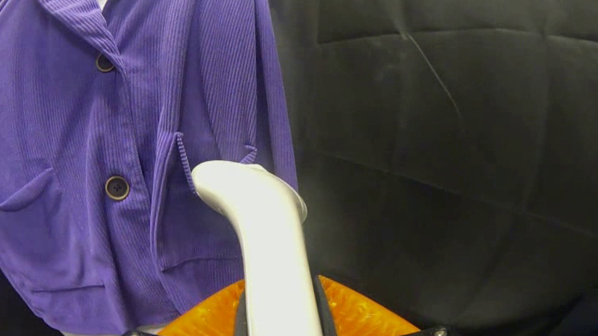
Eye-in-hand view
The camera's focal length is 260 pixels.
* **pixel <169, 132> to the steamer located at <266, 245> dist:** 13 centimeters.
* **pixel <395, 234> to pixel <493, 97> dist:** 40 centimeters.
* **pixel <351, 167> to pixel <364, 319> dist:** 56 centimeters.
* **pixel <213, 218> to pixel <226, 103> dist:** 12 centimeters.
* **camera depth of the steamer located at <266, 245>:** 12 centimeters.
